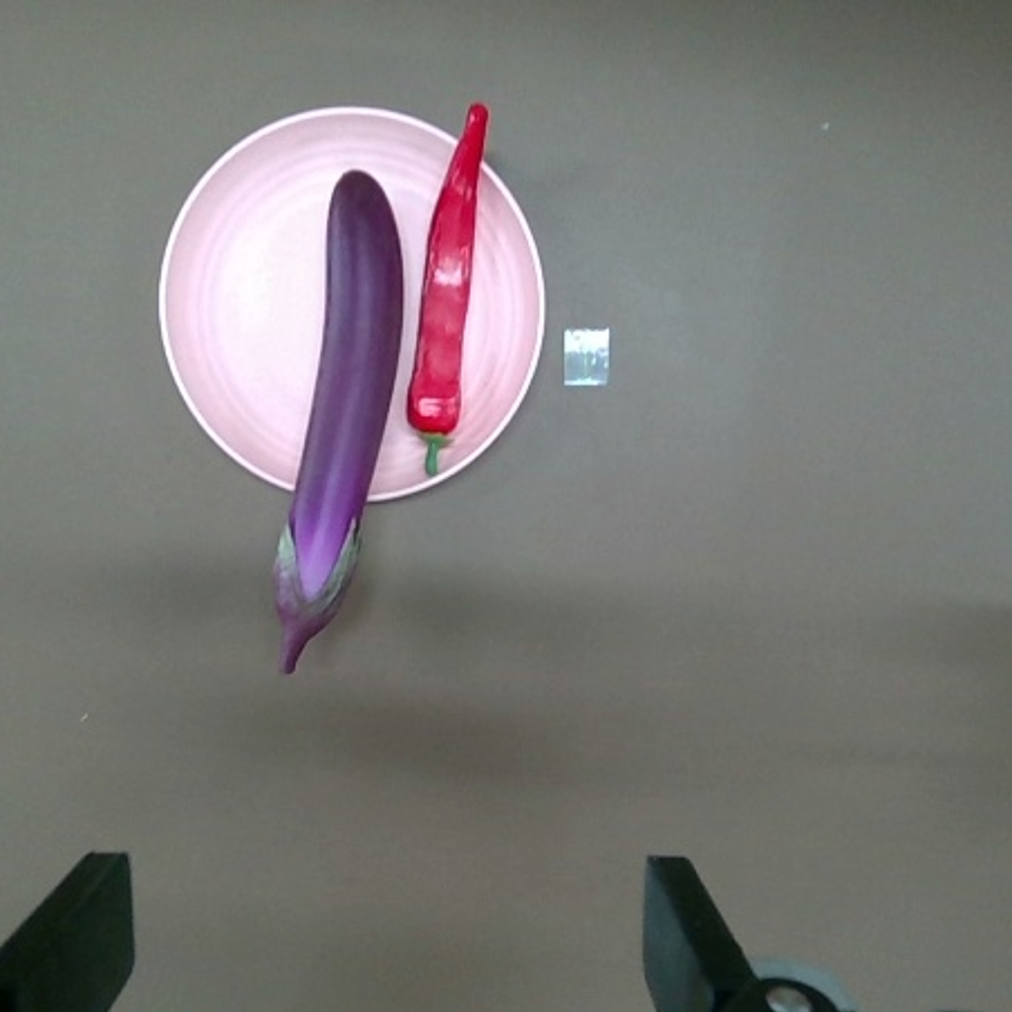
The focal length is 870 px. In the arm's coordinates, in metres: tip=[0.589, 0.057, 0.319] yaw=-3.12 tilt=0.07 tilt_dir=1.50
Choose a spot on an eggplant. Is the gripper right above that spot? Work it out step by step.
Eggplant: at (316, 560)
Going straight down, the gripper lands at: (431, 569)
Offset right in the picture ≈ -0.053 m
Offset up in the picture ≈ 0.018 m
Picture right, in the arm's axes = (cos(yaw), sin(yaw)) = (cos(-3.12), sin(-3.12)) = (-1.000, -0.022)
Picture up, in the arm's axes = (-sin(yaw), cos(yaw)) = (0.022, -1.000)
Move = offset right · picture right + offset up · picture up = -0.053 · (-1.000, -0.022) + 0.018 · (0.022, -1.000) = (0.053, -0.017) m
New position = tip + move = (0.589, 0.057) + (0.053, -0.017) = (0.642, 0.040) m
Distance to move = √(0.053² + (-0.017)²) = 0.056 m
Lined up (within 0.02 m)? 0.056 ≥ 0.02, so no
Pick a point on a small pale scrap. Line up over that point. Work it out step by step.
Small pale scrap: at (585, 345)
Going straight down, the gripper lands at: (431, 569)
Offset right in the picture ≈ 0.087 m
Offset up in the picture ≈ 0.121 m
Picture right, in the arm's axes = (cos(yaw), sin(yaw)) = (cos(-3.12), sin(-3.12)) = (-1.000, -0.022)
Picture up, in the arm's axes = (-sin(yaw), cos(yaw)) = (0.022, -1.000)
Move = offset right · picture right + offset up · picture up = 0.087 · (-1.000, -0.022) + 0.121 · (0.022, -1.000) = (-0.084, -0.123) m
New position = tip + move = (0.589, 0.057) + (-0.084, -0.123) = (0.505, -0.066) m
Distance to move = √((-0.084)² + (-0.123)²) = 0.149 m
Lined up to begin with (within 0.02 m)? 0.149 ≥ 0.02, so no
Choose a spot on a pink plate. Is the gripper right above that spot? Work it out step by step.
Pink plate: at (242, 274)
Going straight down, the gripper lands at: (431, 569)
Offset right in the picture ≈ -0.097 m
Offset up in the picture ≈ 0.162 m
Picture right, in the arm's axes = (cos(yaw), sin(yaw)) = (cos(-3.12), sin(-3.12)) = (-1.000, -0.022)
Picture up, in the arm's axes = (-sin(yaw), cos(yaw)) = (0.022, -1.000)
Move = offset right · picture right + offset up · picture up = -0.097 · (-1.000, -0.022) + 0.162 · (0.022, -1.000) = (0.101, -0.160) m
New position = tip + move = (0.589, 0.057) + (0.101, -0.160) = (0.690, -0.103) m
Distance to move = √(0.101² + (-0.160)²) = 0.189 m
Lined up (within 0.02 m)? 0.189 ≥ 0.02, so no
